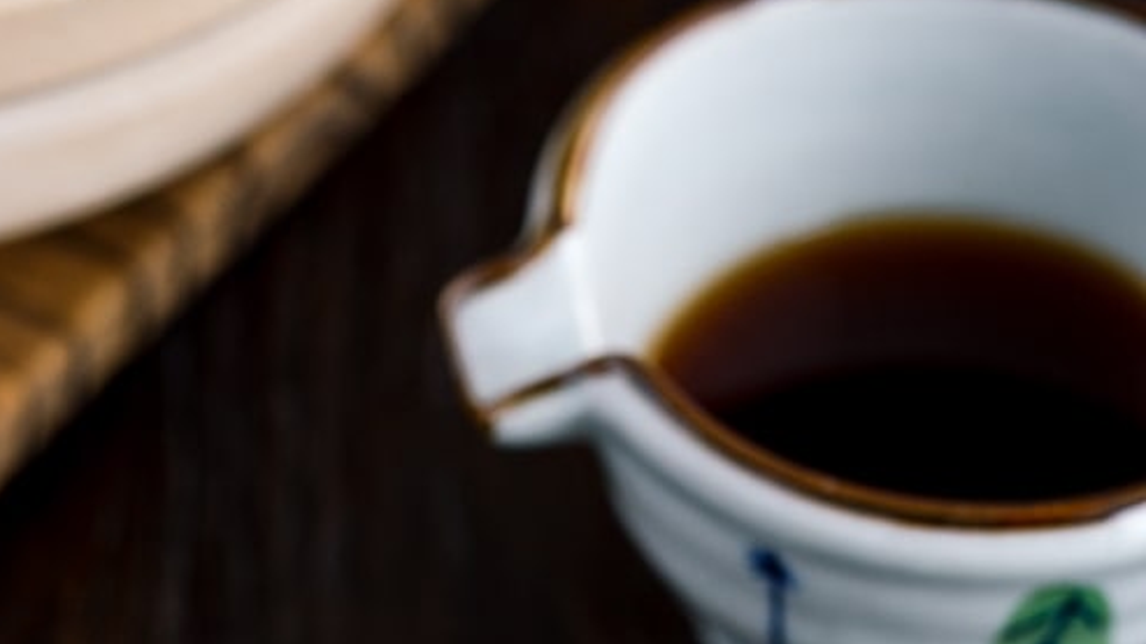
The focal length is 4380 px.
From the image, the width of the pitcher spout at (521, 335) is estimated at 2.5 centimetres.
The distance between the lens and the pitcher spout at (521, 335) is 55.1 centimetres.
